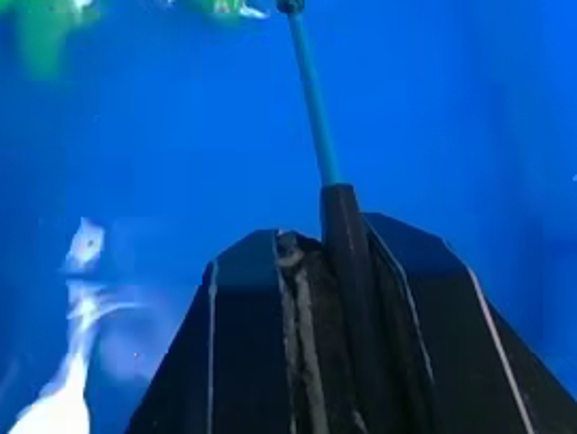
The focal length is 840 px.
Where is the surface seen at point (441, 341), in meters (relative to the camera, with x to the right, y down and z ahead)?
(0.012, 0.010, 0.068)

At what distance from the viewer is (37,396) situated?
0.16 m

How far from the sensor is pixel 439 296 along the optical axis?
0.07 metres

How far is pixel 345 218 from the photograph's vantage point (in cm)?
8.8

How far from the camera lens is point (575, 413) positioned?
0.214ft

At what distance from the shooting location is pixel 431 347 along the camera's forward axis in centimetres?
6.7

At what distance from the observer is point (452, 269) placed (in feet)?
0.25

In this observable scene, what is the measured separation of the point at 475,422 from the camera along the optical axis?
63mm

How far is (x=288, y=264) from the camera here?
0.270 feet

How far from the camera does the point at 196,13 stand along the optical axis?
0.18 meters
